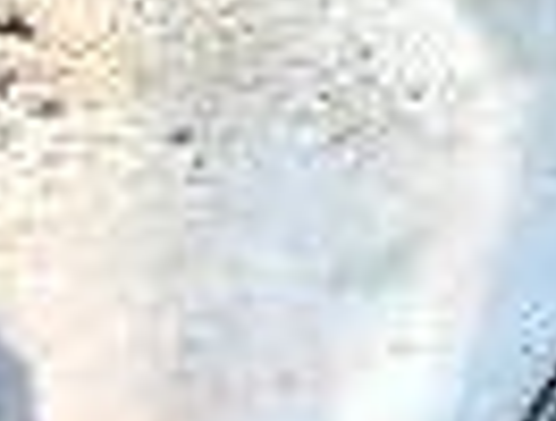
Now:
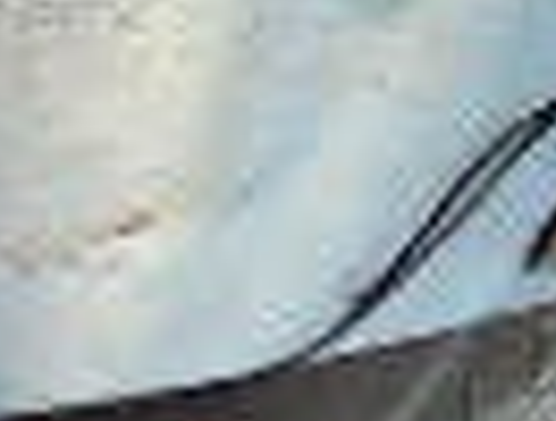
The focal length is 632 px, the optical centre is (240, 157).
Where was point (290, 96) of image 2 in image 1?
[272, 414]
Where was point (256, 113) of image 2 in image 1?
out of view
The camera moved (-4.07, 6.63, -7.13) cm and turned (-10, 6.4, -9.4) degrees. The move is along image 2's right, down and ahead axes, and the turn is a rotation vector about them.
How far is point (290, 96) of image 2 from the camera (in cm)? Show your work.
In image 1: (272, 414)
Lens distortion: too large to triangulate
Depth ≈ 25.7 cm
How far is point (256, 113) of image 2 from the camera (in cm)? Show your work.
In image 1: out of view, so can't triangulate
Depth ≈ 25.3 cm
